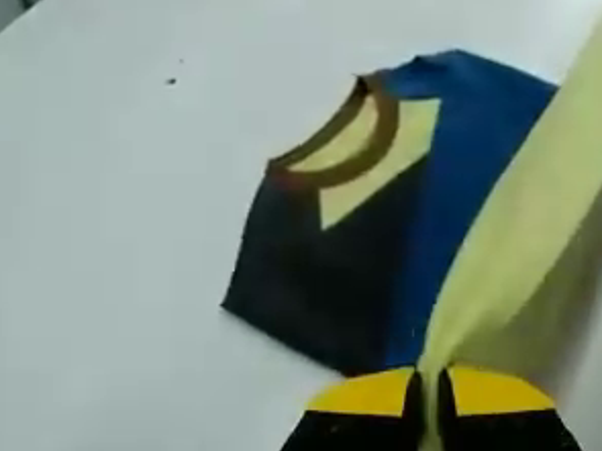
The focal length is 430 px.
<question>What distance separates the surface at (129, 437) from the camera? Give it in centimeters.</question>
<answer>26.5</answer>
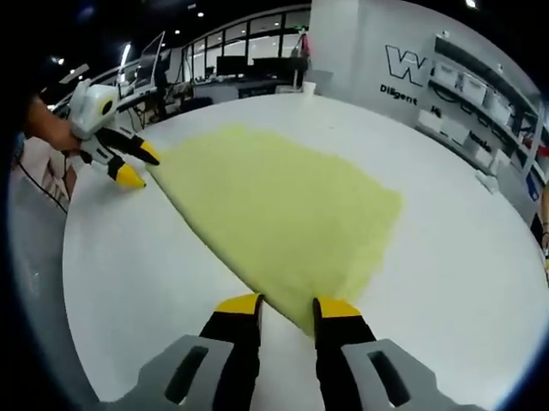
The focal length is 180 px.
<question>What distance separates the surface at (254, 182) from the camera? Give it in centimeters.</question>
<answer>21.1</answer>
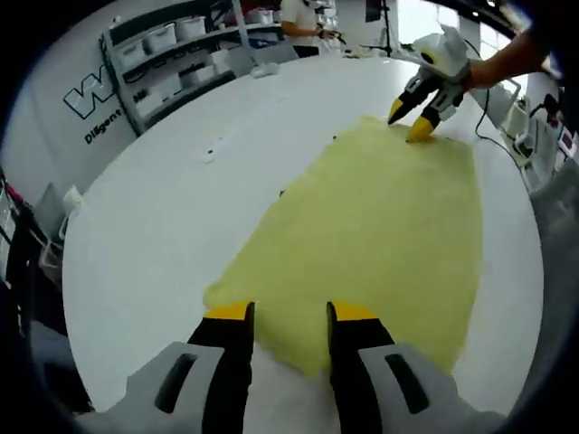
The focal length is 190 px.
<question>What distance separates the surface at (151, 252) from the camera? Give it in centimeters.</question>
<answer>18.7</answer>
